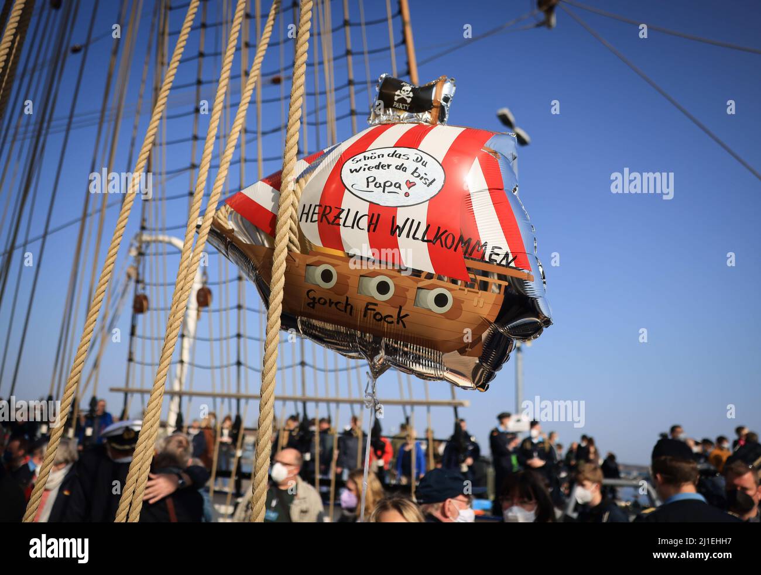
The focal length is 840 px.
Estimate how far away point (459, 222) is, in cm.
175.4
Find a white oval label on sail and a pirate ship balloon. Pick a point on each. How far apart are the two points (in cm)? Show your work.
White oval label on sail: at (393, 176), depth ≈ 177.8 cm
Pirate ship balloon: at (404, 243), depth ≈ 173.8 cm
Gap across the image ≈ 14.6 cm
Depth gap = 177.8 - 173.8 = 4.0 cm
Total distance = sqrt(gap across the image^2 + depth gap^2) = sqrt(14.6^2 + 4.0^2) = 15.1 cm
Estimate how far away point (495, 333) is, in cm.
179.2
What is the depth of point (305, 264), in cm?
178.4
